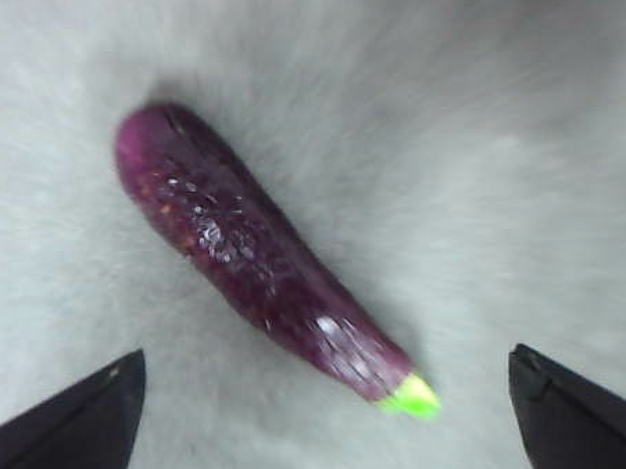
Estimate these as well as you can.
In this picture, how far from the camera is the purple eggplant at (256, 267)? Answer: Approx. 24.4 centimetres
Give me the depth of the point at (375, 47). Answer: Approx. 27.1 centimetres
From where this photo was taken, how far away is the grey table at (597, 114)? Answer: Approx. 28.0 centimetres
Is the point at (228, 256) in excess of 40 centimetres from the lens? (yes/no) Answer: No
